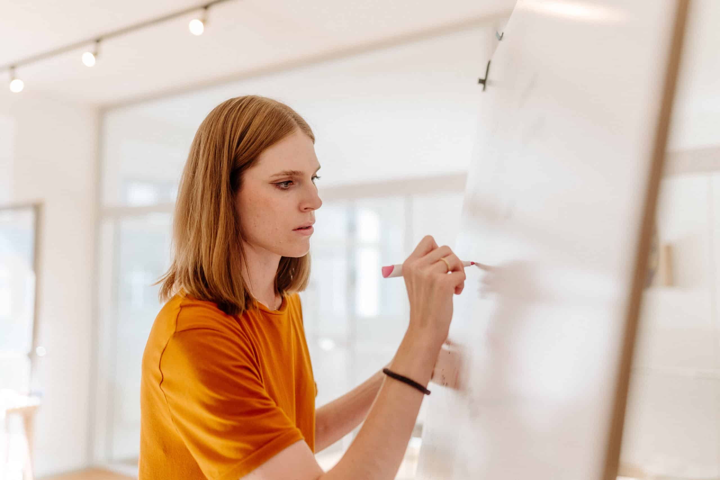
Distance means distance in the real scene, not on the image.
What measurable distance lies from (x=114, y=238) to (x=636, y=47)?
4619mm

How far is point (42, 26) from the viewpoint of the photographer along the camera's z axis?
299 centimetres

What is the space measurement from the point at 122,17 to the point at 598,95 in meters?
3.05

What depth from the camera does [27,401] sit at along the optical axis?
340 cm

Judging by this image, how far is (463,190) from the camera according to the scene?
2971 mm

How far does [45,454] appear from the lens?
4129 mm

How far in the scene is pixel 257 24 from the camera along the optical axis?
2.97m

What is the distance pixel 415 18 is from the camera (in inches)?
115

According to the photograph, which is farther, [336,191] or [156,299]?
[156,299]

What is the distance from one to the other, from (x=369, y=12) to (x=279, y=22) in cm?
47

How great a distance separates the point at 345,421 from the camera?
1082 mm

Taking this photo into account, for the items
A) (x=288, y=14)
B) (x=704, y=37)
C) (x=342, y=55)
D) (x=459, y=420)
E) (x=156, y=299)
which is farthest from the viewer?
(x=156, y=299)

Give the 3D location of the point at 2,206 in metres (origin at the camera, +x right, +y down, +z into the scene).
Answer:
(-2.39, -0.23, 3.98)

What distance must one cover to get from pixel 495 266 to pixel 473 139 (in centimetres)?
251

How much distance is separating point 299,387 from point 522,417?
0.65m

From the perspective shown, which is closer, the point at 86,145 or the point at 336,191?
the point at 336,191

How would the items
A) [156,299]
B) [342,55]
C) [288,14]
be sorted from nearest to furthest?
[288,14]
[342,55]
[156,299]

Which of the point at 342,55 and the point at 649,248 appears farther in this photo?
the point at 342,55

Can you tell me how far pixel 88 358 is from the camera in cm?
446

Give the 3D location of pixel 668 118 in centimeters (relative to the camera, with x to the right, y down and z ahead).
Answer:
(13, -5, 25)

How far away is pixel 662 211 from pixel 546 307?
0.14 m

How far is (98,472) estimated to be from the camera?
4270 mm

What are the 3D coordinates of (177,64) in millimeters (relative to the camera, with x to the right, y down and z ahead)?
(-1113, -1069, 3619)
